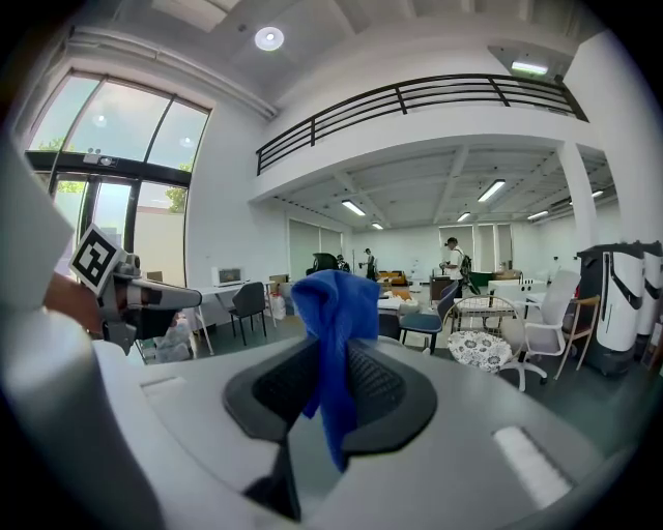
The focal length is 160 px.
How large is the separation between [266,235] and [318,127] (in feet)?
8.137

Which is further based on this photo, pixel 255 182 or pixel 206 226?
pixel 255 182

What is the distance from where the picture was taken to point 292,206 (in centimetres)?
407.3

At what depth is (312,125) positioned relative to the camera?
2.245 metres

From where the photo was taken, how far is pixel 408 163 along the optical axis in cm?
221.0

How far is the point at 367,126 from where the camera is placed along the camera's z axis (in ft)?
5.422

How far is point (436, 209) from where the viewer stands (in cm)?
440.7

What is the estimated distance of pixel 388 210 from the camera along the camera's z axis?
4.831 metres

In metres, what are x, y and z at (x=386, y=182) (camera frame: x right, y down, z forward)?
(1.087, -1.638, 2.965)

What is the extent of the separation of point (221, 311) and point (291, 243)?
2.533 metres

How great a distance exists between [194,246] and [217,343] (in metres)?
1.627

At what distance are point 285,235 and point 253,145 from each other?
2.348 metres

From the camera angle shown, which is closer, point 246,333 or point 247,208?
point 246,333

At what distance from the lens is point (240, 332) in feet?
6.823

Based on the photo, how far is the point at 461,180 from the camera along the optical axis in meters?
2.512

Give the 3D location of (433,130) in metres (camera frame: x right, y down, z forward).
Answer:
(1.117, -1.476, 1.279)

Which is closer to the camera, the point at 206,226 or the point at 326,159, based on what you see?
the point at 326,159
